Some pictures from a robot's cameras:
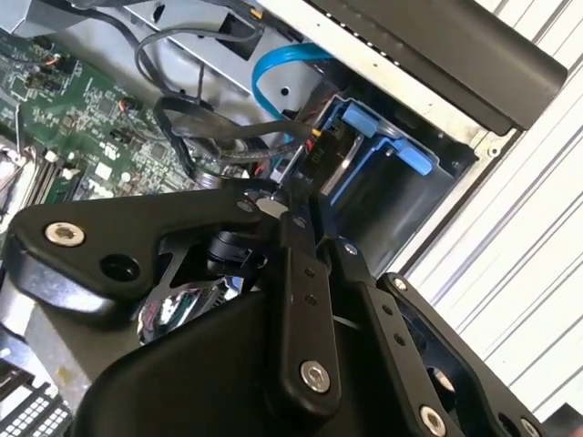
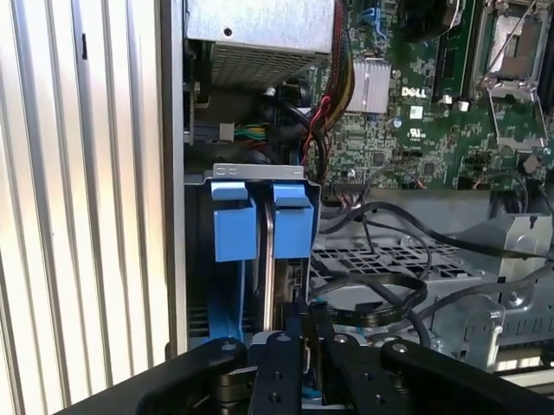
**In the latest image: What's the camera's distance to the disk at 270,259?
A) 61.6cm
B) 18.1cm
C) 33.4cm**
B) 18.1cm

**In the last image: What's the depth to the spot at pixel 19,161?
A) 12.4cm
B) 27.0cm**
B) 27.0cm

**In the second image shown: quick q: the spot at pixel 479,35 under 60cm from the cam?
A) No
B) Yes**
B) Yes

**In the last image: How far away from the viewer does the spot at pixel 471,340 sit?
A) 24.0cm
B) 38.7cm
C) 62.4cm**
A) 24.0cm

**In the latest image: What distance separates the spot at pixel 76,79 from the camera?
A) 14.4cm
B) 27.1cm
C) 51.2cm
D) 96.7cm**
B) 27.1cm

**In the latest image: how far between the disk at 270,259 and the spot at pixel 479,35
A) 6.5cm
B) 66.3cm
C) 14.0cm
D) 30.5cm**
D) 30.5cm

